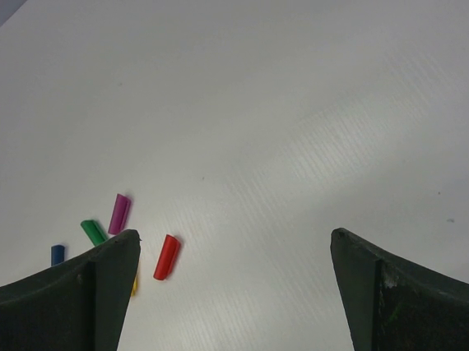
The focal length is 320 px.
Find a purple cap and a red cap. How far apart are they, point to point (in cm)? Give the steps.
Purple cap: pixel (118, 214), depth ≈ 32.5 cm
Red cap: pixel (166, 256), depth ≈ 29.4 cm
Offset in the image plane ≈ 6.7 cm
Depth offset = 32.5 - 29.4 = 3.1 cm
Total distance = √(offset in the image plane² + depth offset²) = √(6.7² + 3.1²) = 7.4 cm
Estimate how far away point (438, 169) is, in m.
0.229
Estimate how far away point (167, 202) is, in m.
0.314
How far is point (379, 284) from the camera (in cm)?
9.9
